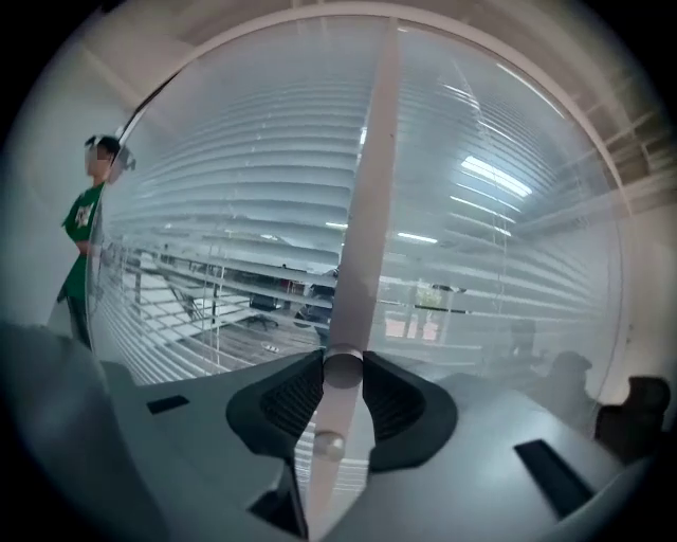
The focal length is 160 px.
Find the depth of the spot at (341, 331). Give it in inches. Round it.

roughly 4in

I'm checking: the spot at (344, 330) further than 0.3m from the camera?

no

